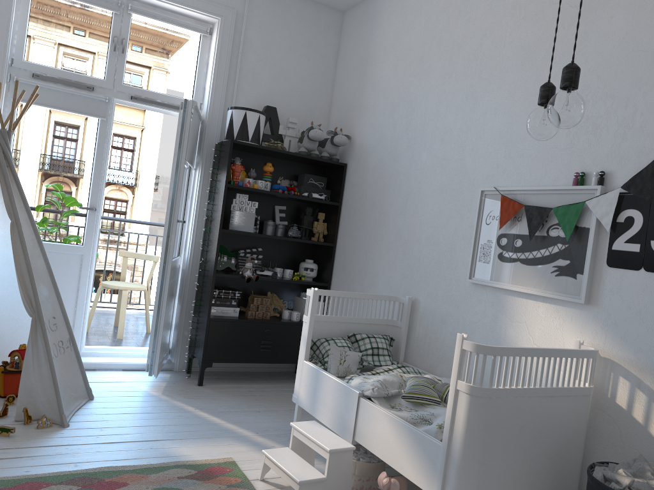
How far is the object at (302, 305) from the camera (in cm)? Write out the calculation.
Endpoints: (293, 305), (320, 289)
Physical size ≈ 23.7 cm
Size in the image = √((320 − 293)² + (305 − 289)²) = 31 px
Focal length ≈ 570 px
Depth = focal length × physical size ÷ size in the image = 570 × 23.7 ÷ 31 = 435.8 cm
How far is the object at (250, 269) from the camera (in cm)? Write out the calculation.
Endpoints: (249, 256), (255, 281)
Physical size ≈ 17.7 cm
Size in the image = √((255 − 249)² + (281 − 256)²) = 26 px
Depth = focal length × physical size ÷ size in the image = 570 × 17.7 ÷ 26 = 388.0 cm
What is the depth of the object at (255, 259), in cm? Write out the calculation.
Endpoints: (236, 259), (262, 259)
Physical size ≈ 18.9 cm
Size in the image = 262 − 236 = 26 px
Depth = focal length × physical size ÷ size in the image = 570 × 18.9 ÷ 26 = 414.3 cm
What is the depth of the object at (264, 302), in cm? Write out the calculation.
Endpoints: (248, 298), (284, 309)
Physical size ≈ 28.3 cm
Size in the image = √((284 − 248)² + (309 − 298)²) = 38 px
Depth = focal length × physical size ÷ size in the image = 570 × 28.3 ÷ 38 = 424.5 cm
